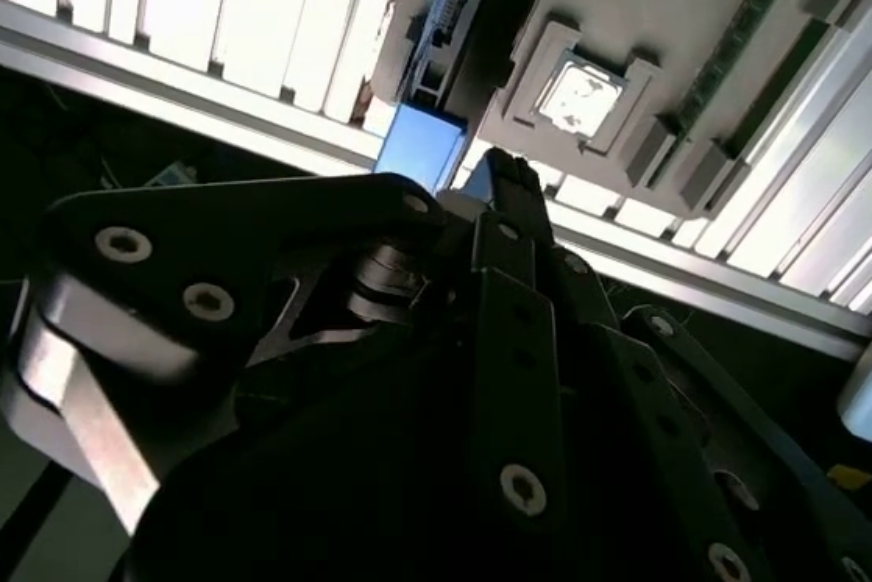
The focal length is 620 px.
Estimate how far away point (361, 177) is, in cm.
11.4
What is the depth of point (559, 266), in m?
0.126
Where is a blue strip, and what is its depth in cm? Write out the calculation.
Pixel: (423, 145)
Opposite edges: (387, 135), (456, 160)
Size in the image = sqrt((456 - 387)^2 + (160 - 135)^2) = 73 px
Actual size: about 2.1 cm
Distance = focal length * actual size / size in the image = 620 * 2.1 / 73 = 17.8 cm
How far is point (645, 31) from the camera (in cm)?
30.8
